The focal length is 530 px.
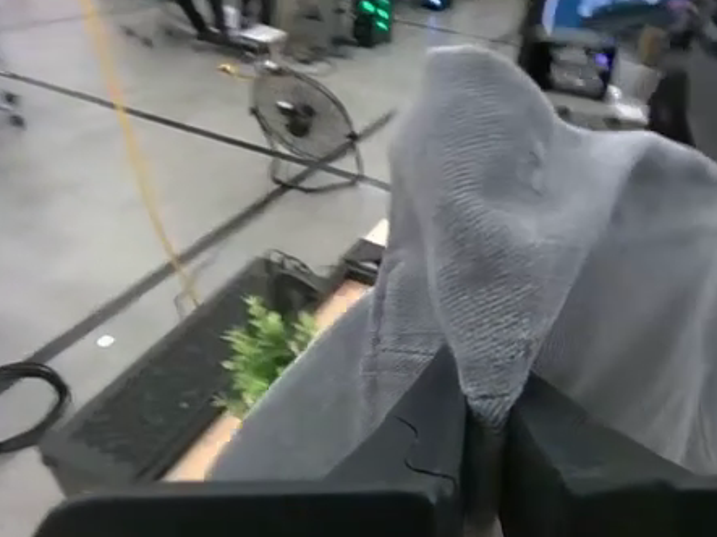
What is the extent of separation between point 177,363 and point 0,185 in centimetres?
223.9

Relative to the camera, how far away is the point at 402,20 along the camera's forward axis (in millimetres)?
5610

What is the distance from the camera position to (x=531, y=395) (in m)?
0.08

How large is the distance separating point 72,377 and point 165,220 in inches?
37.41

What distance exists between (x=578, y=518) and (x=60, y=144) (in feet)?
11.57

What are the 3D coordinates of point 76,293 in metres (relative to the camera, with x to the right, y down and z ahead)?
(-1.042, 0.094, 2.069)

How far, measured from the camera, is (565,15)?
95.5cm

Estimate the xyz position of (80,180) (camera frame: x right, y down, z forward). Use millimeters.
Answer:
(-1381, -441, 2775)

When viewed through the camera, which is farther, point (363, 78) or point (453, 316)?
point (363, 78)

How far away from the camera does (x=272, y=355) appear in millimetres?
468

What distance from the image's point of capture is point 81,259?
2.24 meters

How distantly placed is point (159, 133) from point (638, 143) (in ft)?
11.48

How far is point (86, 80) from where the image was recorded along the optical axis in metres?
3.87

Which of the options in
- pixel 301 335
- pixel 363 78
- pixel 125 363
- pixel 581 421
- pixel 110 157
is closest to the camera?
pixel 581 421

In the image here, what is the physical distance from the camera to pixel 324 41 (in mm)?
4715

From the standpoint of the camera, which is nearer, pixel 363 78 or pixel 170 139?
pixel 170 139

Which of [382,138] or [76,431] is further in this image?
[382,138]

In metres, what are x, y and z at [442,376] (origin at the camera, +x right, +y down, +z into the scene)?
(0.014, 0.018, 0.088)

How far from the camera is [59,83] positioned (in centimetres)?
378.3

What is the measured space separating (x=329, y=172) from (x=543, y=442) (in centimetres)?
297.5

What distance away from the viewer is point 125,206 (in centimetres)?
259.5

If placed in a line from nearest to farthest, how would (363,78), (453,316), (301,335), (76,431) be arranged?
(453,316), (301,335), (76,431), (363,78)

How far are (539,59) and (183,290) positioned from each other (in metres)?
1.59
